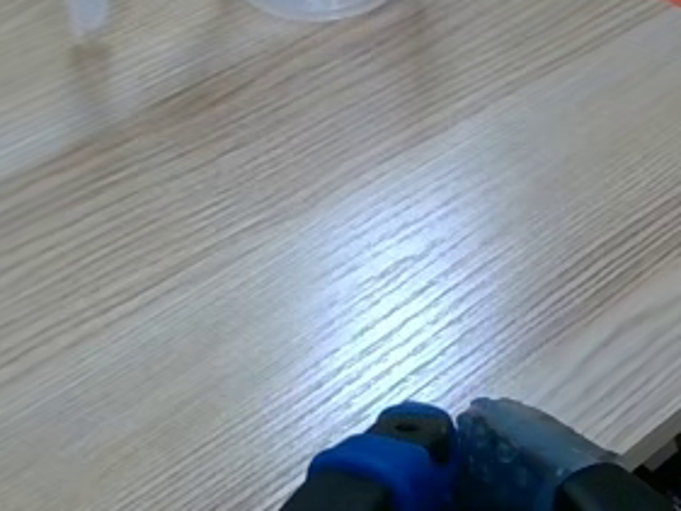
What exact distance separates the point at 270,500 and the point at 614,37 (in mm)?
219

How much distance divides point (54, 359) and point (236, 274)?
5.8 centimetres

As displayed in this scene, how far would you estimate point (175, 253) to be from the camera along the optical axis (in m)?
0.30

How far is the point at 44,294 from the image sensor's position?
28.9 centimetres

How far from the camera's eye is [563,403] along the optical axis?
0.25m

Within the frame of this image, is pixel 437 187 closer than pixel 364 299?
No

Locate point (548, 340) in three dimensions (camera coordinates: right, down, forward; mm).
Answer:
(58, 24, 264)

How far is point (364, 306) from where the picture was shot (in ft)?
0.91

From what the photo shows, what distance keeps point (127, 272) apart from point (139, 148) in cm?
5.6

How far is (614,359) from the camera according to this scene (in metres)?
0.26

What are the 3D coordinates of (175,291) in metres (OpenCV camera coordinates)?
(-0.048, 0.011, 0.286)

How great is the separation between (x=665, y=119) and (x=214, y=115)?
15.3 cm

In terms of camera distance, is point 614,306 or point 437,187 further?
point 437,187

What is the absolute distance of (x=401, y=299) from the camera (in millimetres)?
278

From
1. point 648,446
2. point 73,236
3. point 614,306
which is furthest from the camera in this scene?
point 73,236

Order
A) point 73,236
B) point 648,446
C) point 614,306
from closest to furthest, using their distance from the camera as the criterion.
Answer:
1. point 648,446
2. point 614,306
3. point 73,236

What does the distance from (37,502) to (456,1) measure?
24.3 cm

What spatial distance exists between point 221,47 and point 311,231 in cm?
10.2

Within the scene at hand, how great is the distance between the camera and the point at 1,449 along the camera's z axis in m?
0.25

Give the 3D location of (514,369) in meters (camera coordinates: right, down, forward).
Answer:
(0.048, 0.031, 0.258)

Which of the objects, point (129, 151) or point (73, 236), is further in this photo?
point (129, 151)

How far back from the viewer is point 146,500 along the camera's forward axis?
0.24 meters

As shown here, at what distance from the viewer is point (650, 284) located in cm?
27.6
